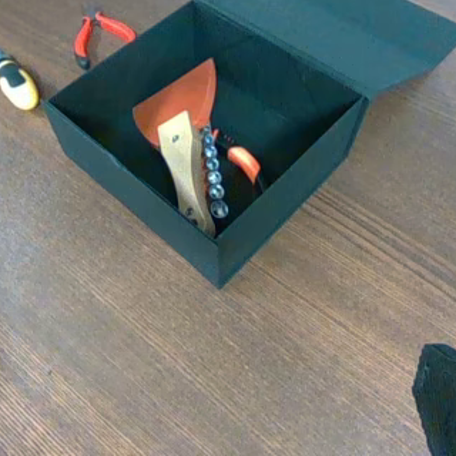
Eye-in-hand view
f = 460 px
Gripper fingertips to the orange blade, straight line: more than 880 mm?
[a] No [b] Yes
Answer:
[a]
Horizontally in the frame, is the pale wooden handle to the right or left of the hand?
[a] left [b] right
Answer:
[a]
